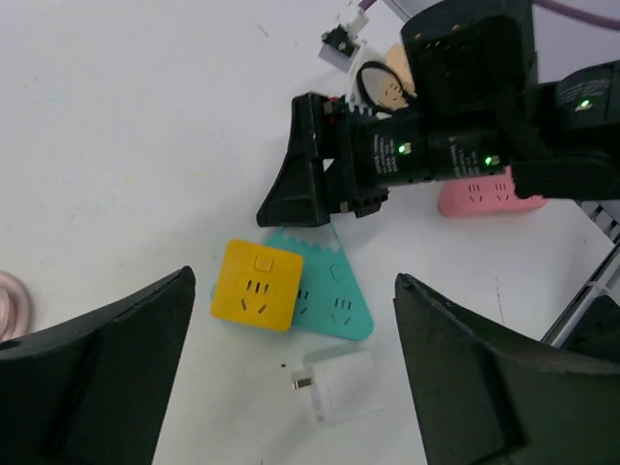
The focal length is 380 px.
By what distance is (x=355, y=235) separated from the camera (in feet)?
1.39

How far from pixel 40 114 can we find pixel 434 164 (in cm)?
38.6

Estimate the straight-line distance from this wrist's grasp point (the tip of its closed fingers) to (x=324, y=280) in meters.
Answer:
0.20

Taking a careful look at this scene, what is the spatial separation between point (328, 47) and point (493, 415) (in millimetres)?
304

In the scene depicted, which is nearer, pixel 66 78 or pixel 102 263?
pixel 102 263

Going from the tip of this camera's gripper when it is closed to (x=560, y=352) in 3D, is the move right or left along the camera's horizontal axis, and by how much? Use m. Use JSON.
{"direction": "right", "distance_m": 0.056}

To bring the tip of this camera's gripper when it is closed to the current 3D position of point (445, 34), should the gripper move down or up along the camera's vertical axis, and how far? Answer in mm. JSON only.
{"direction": "up", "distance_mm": 127}

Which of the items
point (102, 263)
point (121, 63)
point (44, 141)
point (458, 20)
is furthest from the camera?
point (121, 63)

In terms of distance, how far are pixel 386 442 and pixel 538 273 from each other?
0.952ft

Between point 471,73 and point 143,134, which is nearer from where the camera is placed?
point 471,73

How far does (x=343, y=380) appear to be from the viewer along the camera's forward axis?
12.89 inches

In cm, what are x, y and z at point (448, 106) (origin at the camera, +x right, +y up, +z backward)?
(8.8, 8.1, -23.7)

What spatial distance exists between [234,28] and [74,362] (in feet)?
1.74

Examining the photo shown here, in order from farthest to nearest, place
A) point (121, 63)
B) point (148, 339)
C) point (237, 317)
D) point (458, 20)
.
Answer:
point (121, 63)
point (237, 317)
point (458, 20)
point (148, 339)

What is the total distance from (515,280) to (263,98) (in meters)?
0.38

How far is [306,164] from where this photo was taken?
291 mm

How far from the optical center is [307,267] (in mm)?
348

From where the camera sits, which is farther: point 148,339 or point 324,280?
point 324,280

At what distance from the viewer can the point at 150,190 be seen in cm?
38.0

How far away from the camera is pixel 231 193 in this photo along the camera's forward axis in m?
0.40

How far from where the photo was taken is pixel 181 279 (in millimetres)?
136

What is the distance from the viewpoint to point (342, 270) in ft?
1.17

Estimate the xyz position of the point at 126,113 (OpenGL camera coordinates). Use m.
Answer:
(-0.198, 0.131, -0.408)

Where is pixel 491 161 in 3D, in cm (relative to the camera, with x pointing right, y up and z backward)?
(12.2, 4.9, -25.1)

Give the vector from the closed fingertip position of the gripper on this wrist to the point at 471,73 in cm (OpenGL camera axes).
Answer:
(9.9, 11.0, -6.6)

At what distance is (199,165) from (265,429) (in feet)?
0.88

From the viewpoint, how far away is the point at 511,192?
1.540 feet
